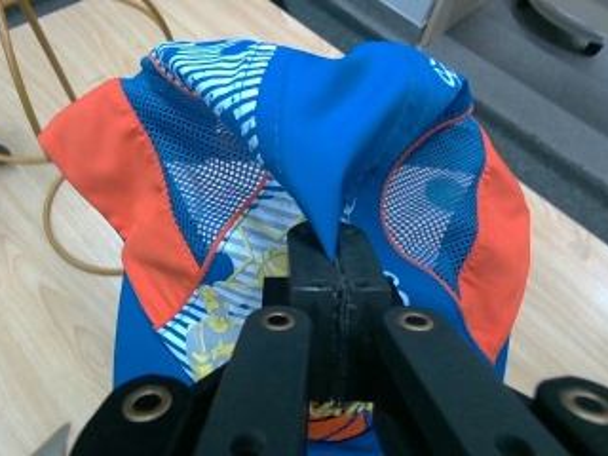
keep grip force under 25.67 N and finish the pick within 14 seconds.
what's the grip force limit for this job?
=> the grip force has to stay under 25.67 N.
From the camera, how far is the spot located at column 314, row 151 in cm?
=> Approximately 10 centimetres
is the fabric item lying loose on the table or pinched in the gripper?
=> it's pinched between the gripper's jaws.
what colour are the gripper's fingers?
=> the gripper's fingers are black.
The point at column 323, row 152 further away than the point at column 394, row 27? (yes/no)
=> No
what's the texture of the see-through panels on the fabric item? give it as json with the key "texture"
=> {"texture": "mesh"}
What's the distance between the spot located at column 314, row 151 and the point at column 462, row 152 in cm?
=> Approximately 5 centimetres
